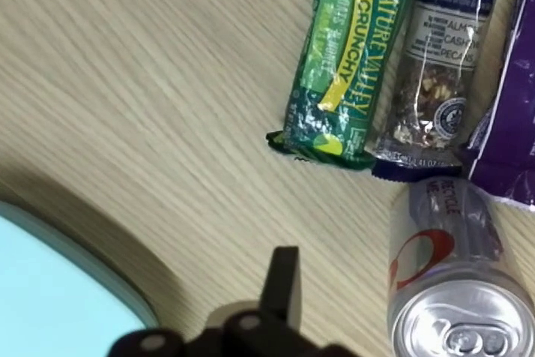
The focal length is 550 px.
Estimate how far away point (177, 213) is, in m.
0.307
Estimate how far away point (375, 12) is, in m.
0.231
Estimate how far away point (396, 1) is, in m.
0.229
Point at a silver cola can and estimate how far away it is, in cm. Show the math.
Pixel: (461, 315)
Edges: (389, 284), (516, 278)
Span in pixels = sqrt((516 - 389)^2 + (284 - 278)^2) = 127 px
Real span ≈ 4.6 cm
Distance from the camera = focal length * real span / span in pixels = 550 * 4.6 / 127 = 19.9 cm
